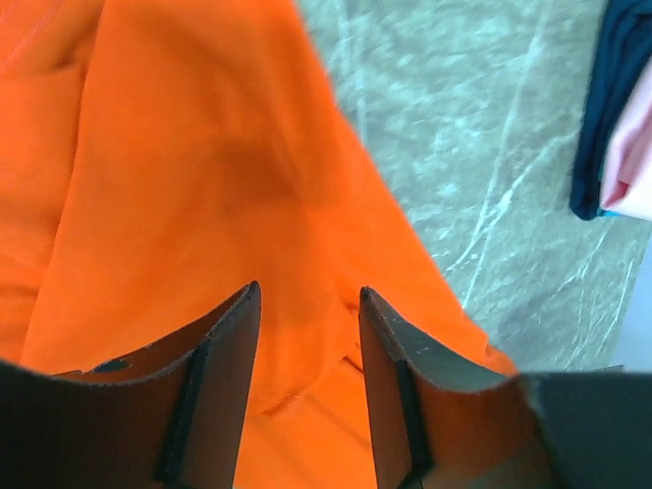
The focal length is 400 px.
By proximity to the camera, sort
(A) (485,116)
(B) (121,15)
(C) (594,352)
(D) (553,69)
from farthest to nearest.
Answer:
1. (C) (594,352)
2. (D) (553,69)
3. (A) (485,116)
4. (B) (121,15)

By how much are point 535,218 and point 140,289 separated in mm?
346

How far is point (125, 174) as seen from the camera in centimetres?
16.9

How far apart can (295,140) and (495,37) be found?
184 millimetres

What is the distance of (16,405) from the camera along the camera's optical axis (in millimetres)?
39

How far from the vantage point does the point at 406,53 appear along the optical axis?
0.24 meters

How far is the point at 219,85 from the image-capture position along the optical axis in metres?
0.17

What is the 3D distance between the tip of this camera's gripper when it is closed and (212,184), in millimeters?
79

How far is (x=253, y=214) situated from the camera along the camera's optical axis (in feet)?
0.68

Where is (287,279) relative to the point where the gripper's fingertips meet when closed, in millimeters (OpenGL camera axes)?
(-15, -1, -77)

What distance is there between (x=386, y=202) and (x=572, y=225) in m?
0.29

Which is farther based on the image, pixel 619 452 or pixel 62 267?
pixel 62 267

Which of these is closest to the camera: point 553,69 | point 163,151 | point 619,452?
point 619,452

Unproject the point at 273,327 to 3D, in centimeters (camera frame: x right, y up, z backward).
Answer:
(-3.0, -4.7, -23.1)

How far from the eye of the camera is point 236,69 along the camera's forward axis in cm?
17.4

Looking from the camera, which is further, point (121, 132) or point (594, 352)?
point (594, 352)

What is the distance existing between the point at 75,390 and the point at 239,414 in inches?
3.27

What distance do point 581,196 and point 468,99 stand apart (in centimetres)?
19.6

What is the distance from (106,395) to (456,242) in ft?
1.00

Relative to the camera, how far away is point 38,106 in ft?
0.48

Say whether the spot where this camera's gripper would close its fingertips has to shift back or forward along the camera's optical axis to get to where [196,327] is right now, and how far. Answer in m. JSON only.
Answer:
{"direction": "back", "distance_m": 0.048}

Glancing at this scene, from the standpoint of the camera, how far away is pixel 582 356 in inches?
21.98

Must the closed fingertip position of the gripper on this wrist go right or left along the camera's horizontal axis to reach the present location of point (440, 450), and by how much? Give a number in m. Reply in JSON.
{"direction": "right", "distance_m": 0.022}

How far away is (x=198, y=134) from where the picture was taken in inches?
7.03

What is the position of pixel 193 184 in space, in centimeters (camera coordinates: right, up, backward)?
(-6.2, 2.9, -18.7)

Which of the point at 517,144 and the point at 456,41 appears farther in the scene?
the point at 517,144

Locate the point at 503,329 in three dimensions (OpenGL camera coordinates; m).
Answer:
(0.185, -0.085, -0.409)
